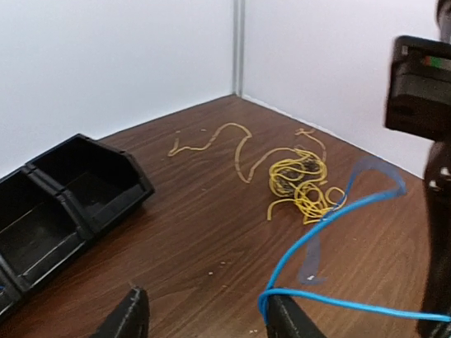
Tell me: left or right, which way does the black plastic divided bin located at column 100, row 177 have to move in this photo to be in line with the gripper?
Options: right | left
right
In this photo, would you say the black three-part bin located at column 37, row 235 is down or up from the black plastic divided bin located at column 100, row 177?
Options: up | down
down
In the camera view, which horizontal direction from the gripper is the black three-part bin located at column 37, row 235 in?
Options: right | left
left
